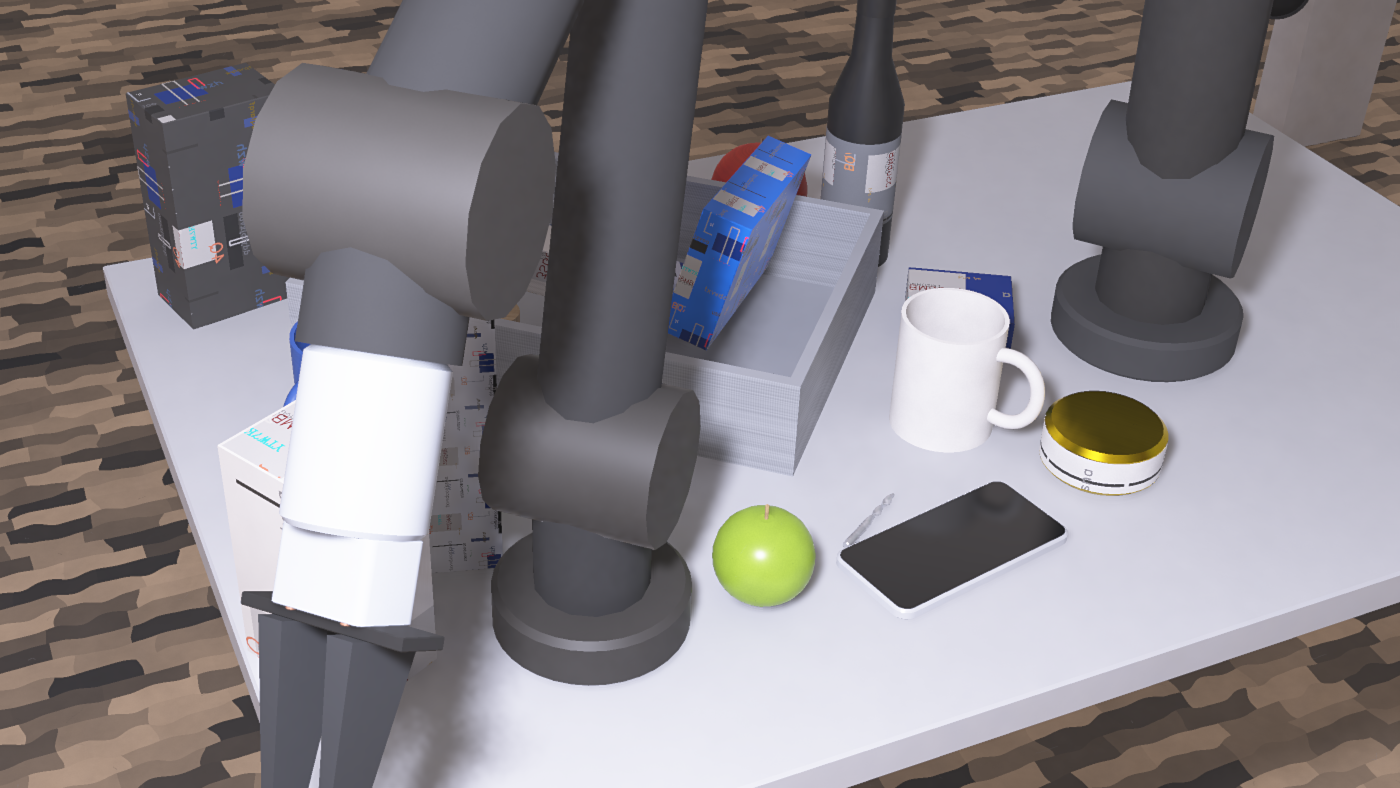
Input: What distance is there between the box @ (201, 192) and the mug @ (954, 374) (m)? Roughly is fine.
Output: 0.6
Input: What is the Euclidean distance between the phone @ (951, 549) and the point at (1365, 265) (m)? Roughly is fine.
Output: 0.6
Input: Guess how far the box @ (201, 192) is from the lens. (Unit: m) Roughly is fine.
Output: 1.3
